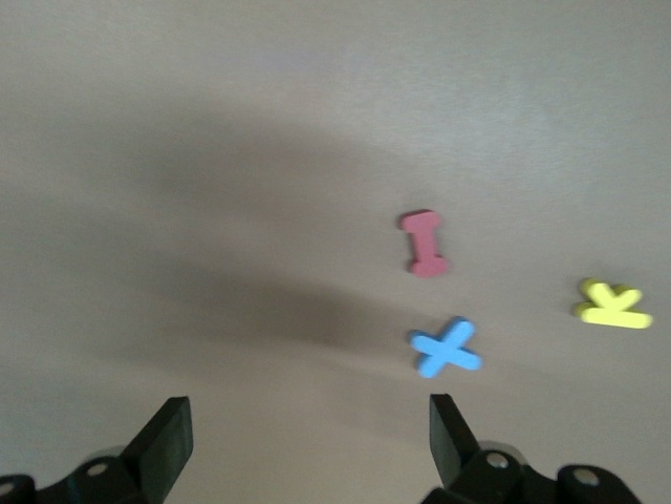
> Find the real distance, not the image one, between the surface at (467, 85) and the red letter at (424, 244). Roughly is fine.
It's about 7 centimeters.
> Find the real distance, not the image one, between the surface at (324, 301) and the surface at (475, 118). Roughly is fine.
It's about 11 centimeters.
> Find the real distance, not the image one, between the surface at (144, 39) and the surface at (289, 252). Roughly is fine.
It's about 12 centimeters.
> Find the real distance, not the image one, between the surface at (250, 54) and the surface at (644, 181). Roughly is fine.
It's about 19 centimeters.
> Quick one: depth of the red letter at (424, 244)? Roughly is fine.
19 centimeters.
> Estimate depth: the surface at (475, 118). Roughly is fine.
Depth: 18 centimeters.
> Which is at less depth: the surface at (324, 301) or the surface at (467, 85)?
The surface at (467, 85), by the look of it.
